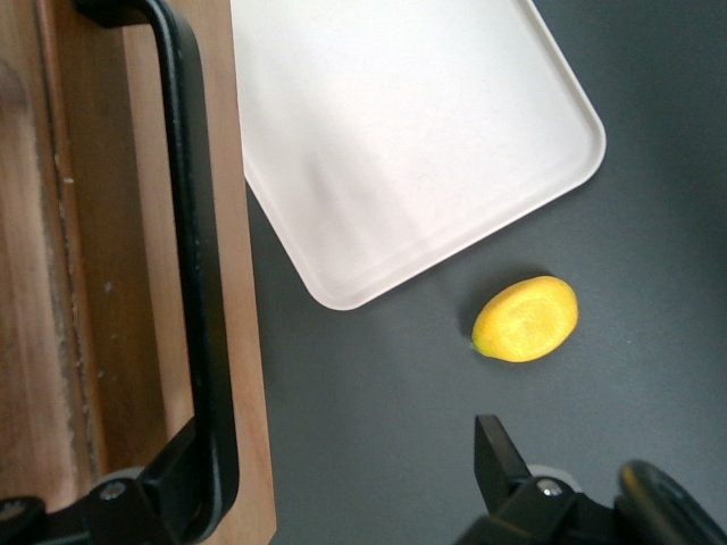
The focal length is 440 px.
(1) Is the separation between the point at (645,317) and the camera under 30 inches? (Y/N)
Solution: Y.
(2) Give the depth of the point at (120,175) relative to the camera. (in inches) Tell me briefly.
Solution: The camera is separated from the point at (120,175) by 5.7 inches.
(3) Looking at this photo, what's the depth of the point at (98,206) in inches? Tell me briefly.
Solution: The point at (98,206) lies at roughly 5.3 inches from the camera.
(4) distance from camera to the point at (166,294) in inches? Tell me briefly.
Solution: Relative to the camera, the point at (166,294) sits at a depth of 6.4 inches.
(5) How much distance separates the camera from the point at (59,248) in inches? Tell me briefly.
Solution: The range from the camera to the point at (59,248) is 4.9 inches.
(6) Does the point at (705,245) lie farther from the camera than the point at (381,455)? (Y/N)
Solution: N.
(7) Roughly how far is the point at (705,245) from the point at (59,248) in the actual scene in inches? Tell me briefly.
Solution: As the crow flies, the point at (705,245) to the point at (59,248) is 16.1 inches.
